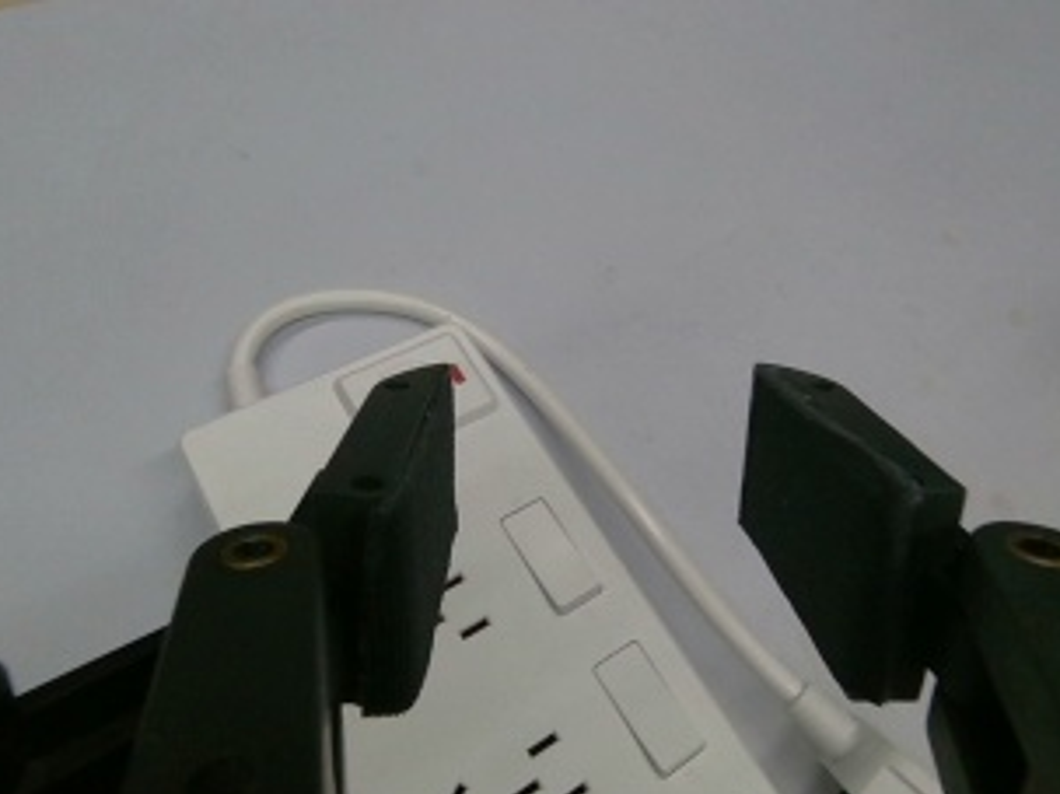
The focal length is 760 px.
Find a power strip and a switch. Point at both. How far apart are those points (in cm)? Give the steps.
Power strip: at (568, 739), depth: about 17.6 cm
Switch: at (648, 708), depth: about 18.1 cm
Gap in the image plane: about 2.0 cm
Depth gap = 18.1 - 17.6 = 0.5 cm
Straight-line distance = sqrt(gap in the image plane^2 + depth gap^2) = sqrt(2.0^2 + 0.5^2) = 2.1 cm
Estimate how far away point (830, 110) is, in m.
0.34
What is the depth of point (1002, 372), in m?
0.28
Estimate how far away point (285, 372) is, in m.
0.24
